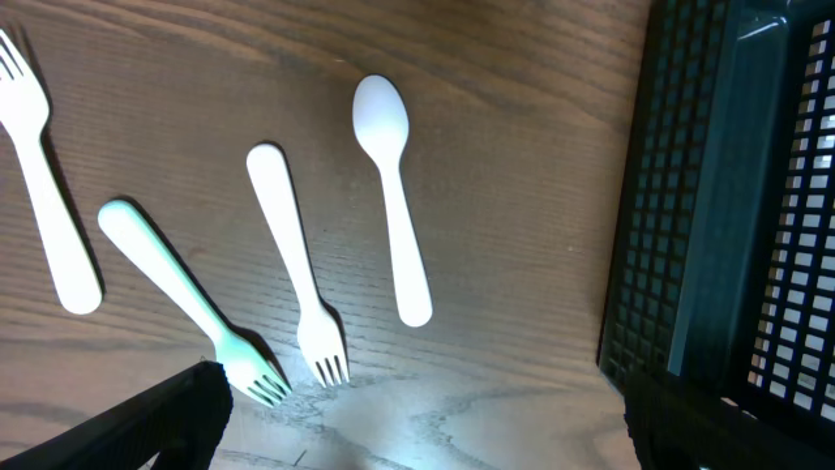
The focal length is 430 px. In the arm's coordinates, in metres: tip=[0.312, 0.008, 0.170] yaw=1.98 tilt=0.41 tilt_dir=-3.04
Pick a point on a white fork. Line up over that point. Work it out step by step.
White fork: pixel (320, 338)
Going straight down, the gripper lands at: (382, 267)
Gap right in the image ≈ -0.041 m
Gap up in the image ≈ -0.046 m
Image right, in the arm's axes = (cos(yaw), sin(yaw)) = (cos(1.98), sin(1.98)) = (-0.398, 0.917)
Image up, in the arm's axes = (-sin(yaw), cos(yaw)) = (-0.917, -0.398)
Move = gap right · image right + gap up · image up = -0.041 · (-0.398, 0.917) + (-0.046) · (-0.917, -0.398) = (0.059, -0.019) m
Goal = tip + move = (0.312, 0.008) + (0.059, -0.019) = (0.371, -0.011) m
Length of the move = √(0.059² + (-0.019)²) = 0.062 m
Lined up before moving (within 0.02 m)? 0.062 ≥ 0.02, so no
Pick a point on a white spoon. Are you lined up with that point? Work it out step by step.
White spoon: pixel (381, 122)
Going straight down, the gripper lands at: (382, 267)
Gap right in the image ≈ -0.001 m
Gap up in the image ≈ 0.092 m
Image right, in the arm's axes = (cos(yaw), sin(yaw)) = (cos(1.98), sin(1.98)) = (-0.398, 0.917)
Image up, in the arm's axes = (-sin(yaw), cos(yaw)) = (-0.917, -0.398)
Move = gap right · image right + gap up · image up = -0.001 · (-0.398, 0.917) + 0.092 · (-0.917, -0.398) = (-0.084, -0.038) m
Goal = tip + move = (0.312, 0.008) + (-0.084, -0.038) = (0.228, -0.030) m
Length of the move = √((-0.084)² + (-0.038)²) = 0.092 m
Lined up (within 0.02 m)? 0.092 ≥ 0.02, so no
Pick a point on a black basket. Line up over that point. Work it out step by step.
Black basket: pixel (720, 317)
Going straight down, the gripper lands at: (382, 267)
Gap right in the image ≈ 0.242 m
Gap up in the image ≈ -0.037 m
Image right, in the arm's axes = (cos(yaw), sin(yaw)) = (cos(1.98), sin(1.98)) = (-0.398, 0.917)
Image up, in the arm's axes = (-sin(yaw), cos(yaw)) = (-0.917, -0.398)
Move = gap right · image right + gap up · image up = 0.242 · (-0.398, 0.917) + (-0.037) · (-0.917, -0.398) = (-0.062, 0.237) m
Goal = tip + move = (0.312, 0.008) + (-0.062, 0.237) = (0.250, 0.245) m
Length of the move = √((-0.062)² + 0.237²) = 0.245 m
Lined up before moving (within 0.02 m)? 0.245 ≥ 0.02, so no
